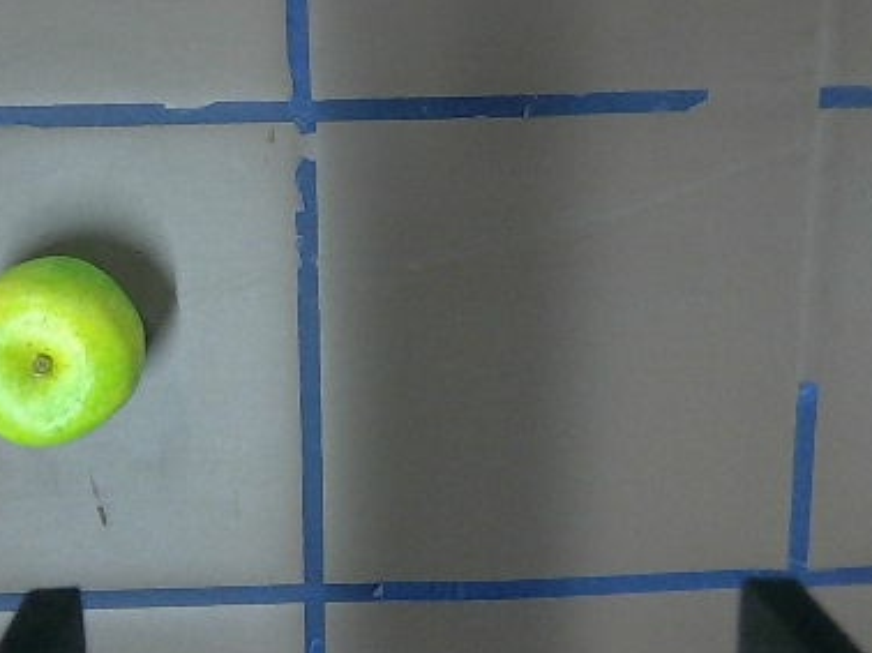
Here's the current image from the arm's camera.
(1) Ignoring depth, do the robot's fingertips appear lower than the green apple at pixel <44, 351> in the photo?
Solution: Yes
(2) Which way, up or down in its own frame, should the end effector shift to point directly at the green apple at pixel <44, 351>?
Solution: Down
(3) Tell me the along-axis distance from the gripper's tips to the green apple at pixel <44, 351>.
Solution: Around 28.6 cm
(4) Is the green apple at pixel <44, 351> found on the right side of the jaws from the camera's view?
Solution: No
